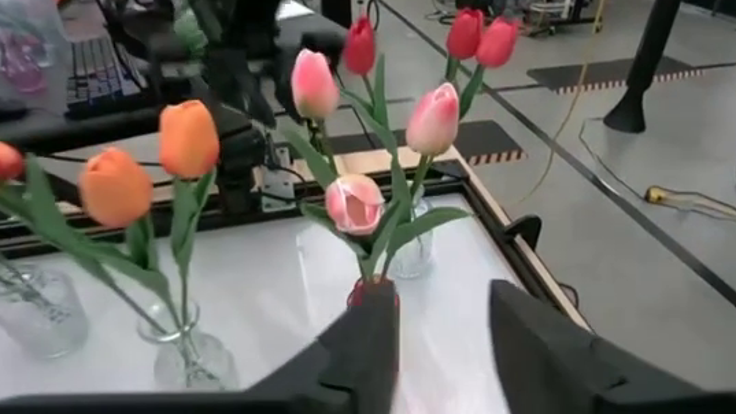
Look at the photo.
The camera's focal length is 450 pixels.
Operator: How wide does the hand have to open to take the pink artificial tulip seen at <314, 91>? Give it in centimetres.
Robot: I'd estimate 2.8 centimetres.
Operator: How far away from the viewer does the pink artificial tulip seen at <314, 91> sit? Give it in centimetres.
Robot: It's roughly 28.3 centimetres from the lens.
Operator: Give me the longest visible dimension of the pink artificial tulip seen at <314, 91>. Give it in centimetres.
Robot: Approximately 4.1 centimetres.
